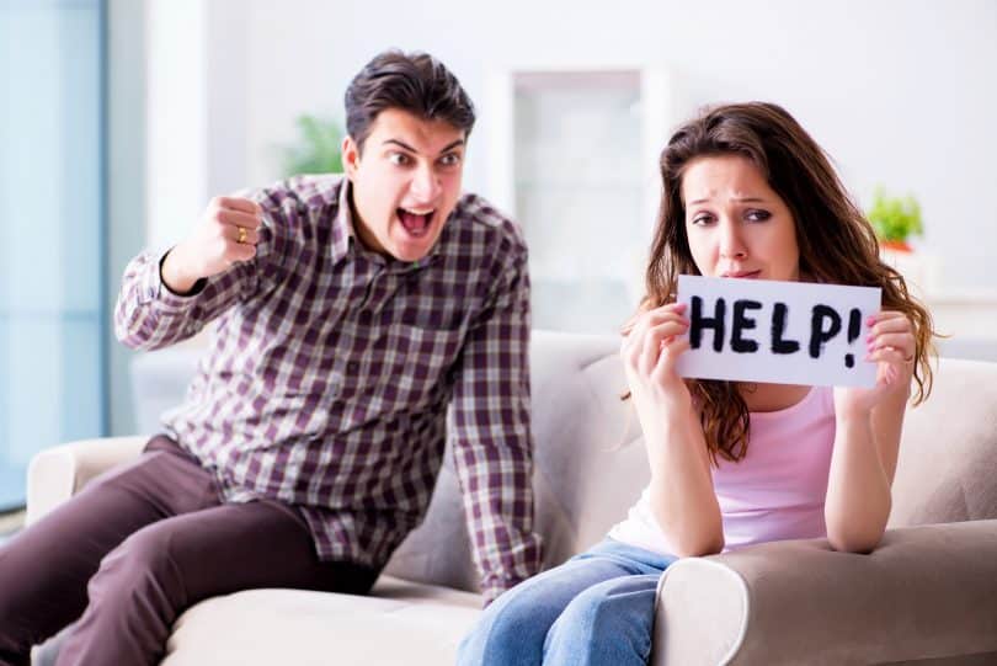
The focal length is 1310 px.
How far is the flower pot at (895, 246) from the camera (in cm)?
427.0
